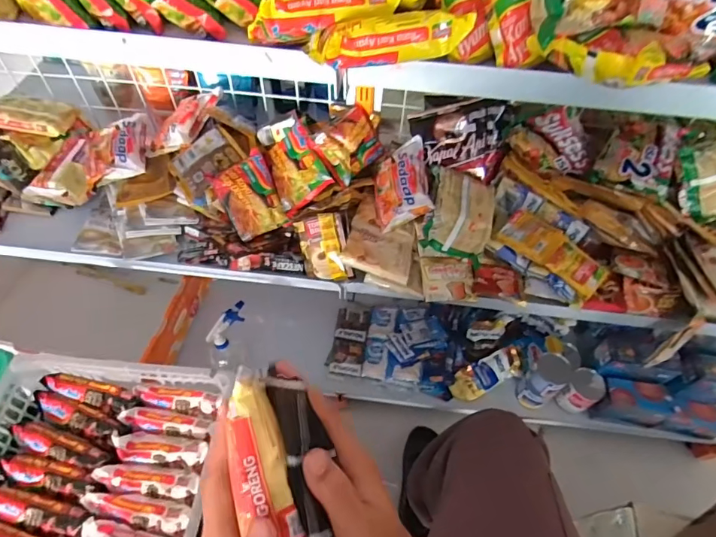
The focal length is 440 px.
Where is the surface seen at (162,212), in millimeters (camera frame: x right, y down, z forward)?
(-337, -97, 757)

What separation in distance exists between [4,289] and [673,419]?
5.190ft

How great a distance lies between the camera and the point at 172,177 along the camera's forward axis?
775mm

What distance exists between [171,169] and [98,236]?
0.18 metres

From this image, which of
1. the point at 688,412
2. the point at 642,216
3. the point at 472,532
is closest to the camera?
the point at 472,532

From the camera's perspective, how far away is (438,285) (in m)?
0.70

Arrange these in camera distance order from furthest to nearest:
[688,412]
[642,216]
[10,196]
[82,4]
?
[688,412] → [10,196] → [642,216] → [82,4]

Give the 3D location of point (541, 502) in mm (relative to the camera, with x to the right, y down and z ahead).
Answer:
(224, 285, 534)

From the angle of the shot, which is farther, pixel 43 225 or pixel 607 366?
pixel 607 366

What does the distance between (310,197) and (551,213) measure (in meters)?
0.41

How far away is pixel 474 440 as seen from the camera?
2.139ft

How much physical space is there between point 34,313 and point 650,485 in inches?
63.74

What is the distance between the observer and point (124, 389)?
628 millimetres

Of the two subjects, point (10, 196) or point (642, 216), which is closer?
point (642, 216)

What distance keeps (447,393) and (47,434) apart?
2.510ft

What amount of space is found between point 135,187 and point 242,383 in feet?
2.09

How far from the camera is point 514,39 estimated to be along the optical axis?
0.41m

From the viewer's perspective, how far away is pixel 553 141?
723 mm

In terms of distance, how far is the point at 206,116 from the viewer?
791mm

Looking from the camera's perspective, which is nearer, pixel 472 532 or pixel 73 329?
pixel 472 532

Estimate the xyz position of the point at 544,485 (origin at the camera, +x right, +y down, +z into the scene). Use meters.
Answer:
(0.233, 0.272, 0.549)

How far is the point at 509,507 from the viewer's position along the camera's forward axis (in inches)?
21.94

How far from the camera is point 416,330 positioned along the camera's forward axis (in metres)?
1.07
